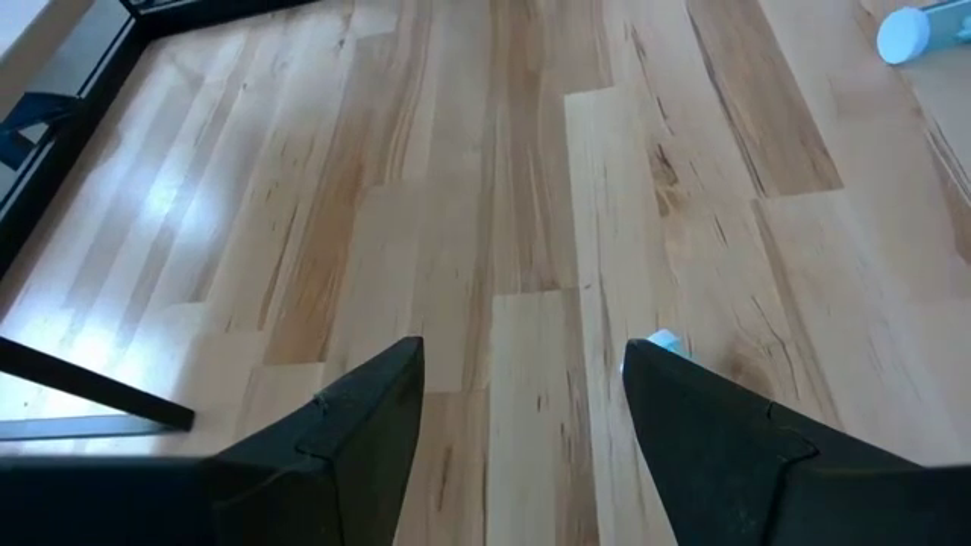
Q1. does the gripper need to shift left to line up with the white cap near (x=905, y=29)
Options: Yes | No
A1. No

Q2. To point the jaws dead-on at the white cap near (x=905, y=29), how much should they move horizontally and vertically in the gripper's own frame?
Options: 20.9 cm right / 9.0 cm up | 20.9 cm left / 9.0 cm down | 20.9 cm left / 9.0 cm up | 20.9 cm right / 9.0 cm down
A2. 20.9 cm right / 9.0 cm up

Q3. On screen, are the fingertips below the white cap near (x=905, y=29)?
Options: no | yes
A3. yes

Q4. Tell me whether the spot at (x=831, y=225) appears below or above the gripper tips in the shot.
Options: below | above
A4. above

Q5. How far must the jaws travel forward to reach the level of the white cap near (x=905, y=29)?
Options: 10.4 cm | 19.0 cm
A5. 19.0 cm

